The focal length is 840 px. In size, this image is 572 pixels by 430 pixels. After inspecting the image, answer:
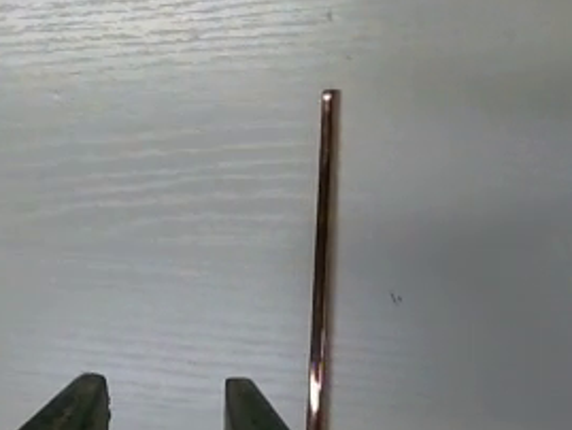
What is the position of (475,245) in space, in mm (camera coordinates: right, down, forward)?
(48, 8, 220)

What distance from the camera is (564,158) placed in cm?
21.0

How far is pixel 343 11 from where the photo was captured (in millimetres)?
211

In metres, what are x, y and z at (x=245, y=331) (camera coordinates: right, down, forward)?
(-0.012, 0.033, 0.238)

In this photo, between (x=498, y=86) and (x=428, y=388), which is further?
(x=428, y=388)

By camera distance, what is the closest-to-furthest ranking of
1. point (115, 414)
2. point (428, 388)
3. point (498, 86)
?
point (498, 86) < point (428, 388) < point (115, 414)

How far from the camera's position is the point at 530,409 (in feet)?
0.748

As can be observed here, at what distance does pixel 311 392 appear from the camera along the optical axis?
238 mm

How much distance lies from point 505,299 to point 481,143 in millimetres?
41

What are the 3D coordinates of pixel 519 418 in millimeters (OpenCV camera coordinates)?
(63, 55, 229)

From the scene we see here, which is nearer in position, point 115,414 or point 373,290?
point 373,290

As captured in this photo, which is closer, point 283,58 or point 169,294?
point 283,58

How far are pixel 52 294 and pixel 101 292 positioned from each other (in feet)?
0.053

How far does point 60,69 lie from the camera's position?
228 millimetres

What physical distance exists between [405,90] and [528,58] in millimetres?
29

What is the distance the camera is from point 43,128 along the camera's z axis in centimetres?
23.4

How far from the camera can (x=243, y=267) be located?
0.764 ft

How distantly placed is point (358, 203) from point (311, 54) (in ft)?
0.131

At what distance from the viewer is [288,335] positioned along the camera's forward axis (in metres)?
0.235

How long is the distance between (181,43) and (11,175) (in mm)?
65

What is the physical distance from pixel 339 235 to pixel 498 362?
0.178 ft

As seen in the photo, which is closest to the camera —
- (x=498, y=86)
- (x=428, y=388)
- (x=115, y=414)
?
(x=498, y=86)

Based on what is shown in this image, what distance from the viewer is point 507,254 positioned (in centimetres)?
21.9
